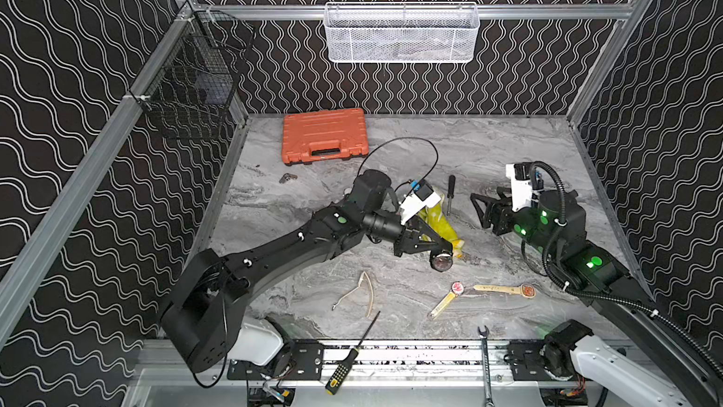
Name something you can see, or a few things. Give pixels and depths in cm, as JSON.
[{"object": "orange strap watch", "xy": [530, 292], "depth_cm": 84.5}, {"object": "black yellow screwdriver", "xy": [339, 376], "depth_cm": 72.2}, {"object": "black wire basket", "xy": [188, 89], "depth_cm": 96.0}, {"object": "red plastic tool case", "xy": [340, 134], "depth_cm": 112.7}, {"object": "yellow strap red dial watch", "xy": [457, 288], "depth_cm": 85.7}]
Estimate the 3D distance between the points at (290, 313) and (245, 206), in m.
0.342
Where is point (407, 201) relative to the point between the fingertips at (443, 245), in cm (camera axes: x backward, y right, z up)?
3.4, -7.7, 9.6
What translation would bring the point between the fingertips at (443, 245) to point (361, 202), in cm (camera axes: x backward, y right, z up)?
8.3, -16.1, 10.0
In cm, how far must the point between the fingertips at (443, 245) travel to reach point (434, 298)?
21.0
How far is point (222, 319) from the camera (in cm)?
41.8
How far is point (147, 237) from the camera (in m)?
0.793
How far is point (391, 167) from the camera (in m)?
1.095
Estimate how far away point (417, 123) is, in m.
1.224
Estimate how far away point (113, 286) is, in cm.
69.8
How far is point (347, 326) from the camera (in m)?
0.810
